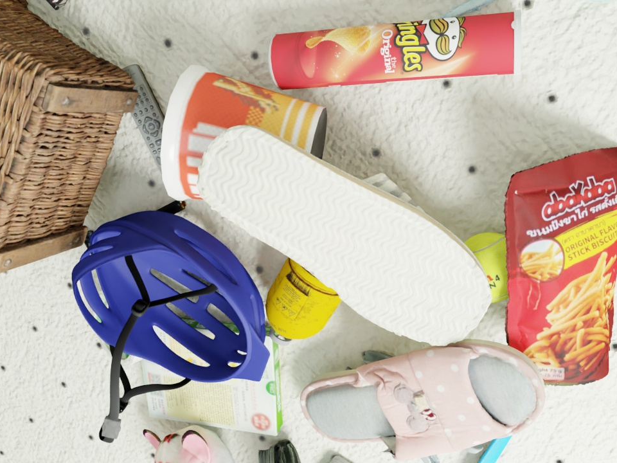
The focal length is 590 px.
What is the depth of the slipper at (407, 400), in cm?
57.3
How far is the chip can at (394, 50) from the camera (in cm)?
51.4
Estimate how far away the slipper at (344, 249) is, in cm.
50.0
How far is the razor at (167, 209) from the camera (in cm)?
65.6
